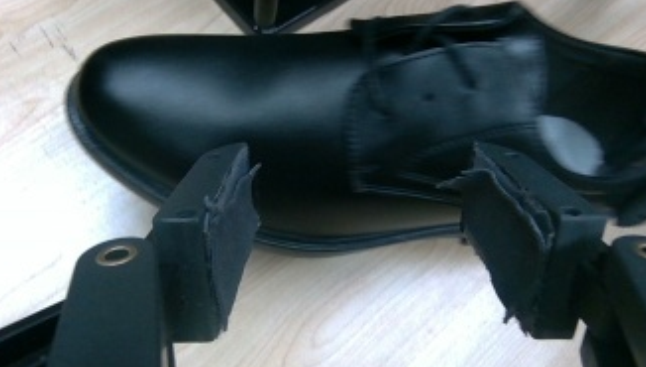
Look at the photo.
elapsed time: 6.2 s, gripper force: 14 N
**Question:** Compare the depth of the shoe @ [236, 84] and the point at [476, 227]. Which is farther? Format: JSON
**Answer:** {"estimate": "shoe @ [236, 84]"}

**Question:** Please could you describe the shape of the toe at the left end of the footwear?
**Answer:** The toe is smoothly rounded.

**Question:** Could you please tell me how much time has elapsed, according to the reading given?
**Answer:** The elapsed time is 6.2 s.

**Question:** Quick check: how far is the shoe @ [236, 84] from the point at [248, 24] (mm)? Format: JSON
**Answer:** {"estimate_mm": 157}

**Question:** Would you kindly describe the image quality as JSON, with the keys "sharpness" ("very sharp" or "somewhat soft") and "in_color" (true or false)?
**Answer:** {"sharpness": "somewhat soft", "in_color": true}

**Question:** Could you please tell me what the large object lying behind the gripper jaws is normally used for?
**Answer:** Wearing on a foot

